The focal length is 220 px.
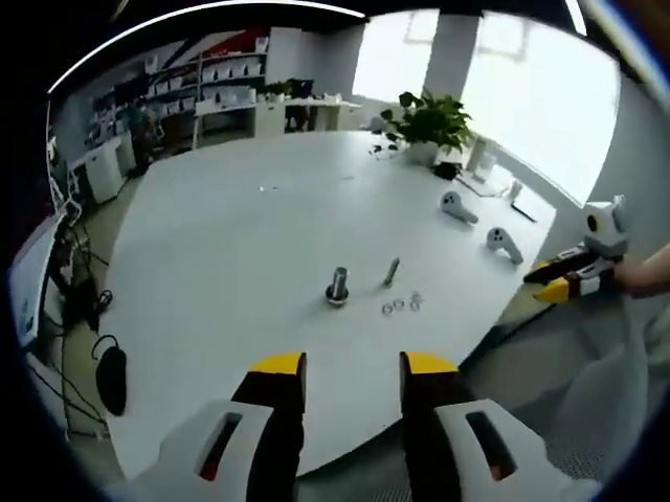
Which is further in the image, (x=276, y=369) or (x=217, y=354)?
(x=217, y=354)

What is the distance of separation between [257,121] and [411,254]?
2839 mm

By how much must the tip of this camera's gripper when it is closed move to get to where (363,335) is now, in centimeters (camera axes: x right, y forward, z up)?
(2.3, 18.5, -6.6)

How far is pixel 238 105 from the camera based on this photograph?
2.14 m

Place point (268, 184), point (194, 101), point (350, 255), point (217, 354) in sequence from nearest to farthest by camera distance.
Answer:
point (217, 354)
point (350, 255)
point (268, 184)
point (194, 101)

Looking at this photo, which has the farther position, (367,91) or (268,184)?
(367,91)

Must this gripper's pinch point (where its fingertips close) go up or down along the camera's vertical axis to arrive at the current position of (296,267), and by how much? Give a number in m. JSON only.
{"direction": "up", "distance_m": 0.030}

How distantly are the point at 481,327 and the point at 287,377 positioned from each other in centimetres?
38.4

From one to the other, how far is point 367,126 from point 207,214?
11.690 feet

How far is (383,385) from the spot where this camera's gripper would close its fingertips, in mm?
186

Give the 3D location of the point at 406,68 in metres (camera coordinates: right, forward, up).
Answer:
(0.874, 2.429, 2.884)

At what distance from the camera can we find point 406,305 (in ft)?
1.18

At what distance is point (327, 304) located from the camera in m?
0.34

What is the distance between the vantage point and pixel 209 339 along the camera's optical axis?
255mm

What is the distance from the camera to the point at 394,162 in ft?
2.92

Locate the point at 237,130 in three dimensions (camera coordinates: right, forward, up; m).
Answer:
(-2.321, 3.602, 2.578)

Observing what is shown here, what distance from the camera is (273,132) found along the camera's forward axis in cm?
250.5

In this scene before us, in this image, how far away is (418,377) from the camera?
74 mm

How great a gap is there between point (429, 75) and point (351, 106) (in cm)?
129.1

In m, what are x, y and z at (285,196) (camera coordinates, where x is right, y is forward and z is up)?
(-0.168, 0.547, 0.155)

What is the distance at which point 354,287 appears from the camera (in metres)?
0.37

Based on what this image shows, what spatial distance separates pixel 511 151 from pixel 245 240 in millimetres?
2827

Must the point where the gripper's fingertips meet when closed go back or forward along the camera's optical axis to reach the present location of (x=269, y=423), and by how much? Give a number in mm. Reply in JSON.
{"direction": "back", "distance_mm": 72}

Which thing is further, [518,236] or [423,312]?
[518,236]

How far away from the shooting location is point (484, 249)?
0.53 meters

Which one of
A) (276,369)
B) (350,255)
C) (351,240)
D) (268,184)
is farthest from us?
(268,184)

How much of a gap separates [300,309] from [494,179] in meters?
1.41
